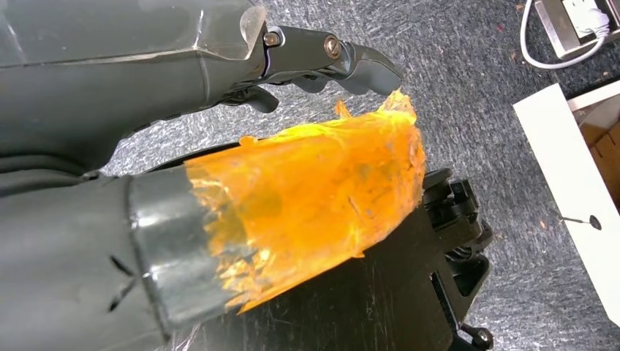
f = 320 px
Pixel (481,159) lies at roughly forty-nine centimetres from the camera.
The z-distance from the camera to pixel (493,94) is forty-seven centimetres.
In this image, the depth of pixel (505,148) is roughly forty-seven centimetres.
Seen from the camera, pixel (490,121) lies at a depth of forty-eight centimetres.
